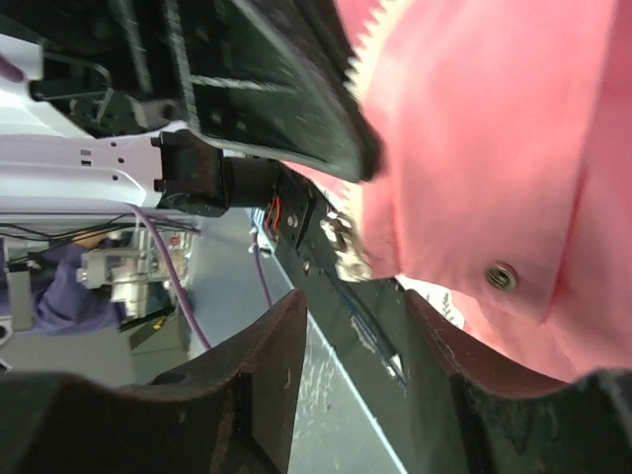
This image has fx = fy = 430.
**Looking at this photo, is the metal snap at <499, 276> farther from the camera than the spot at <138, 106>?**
no

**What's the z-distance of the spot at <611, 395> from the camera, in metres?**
0.031m

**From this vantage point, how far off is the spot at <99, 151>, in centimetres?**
42.2cm

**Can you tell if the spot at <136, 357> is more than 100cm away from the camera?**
yes

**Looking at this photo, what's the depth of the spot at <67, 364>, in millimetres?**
2333mm

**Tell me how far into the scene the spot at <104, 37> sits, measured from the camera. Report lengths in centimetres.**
23.1cm

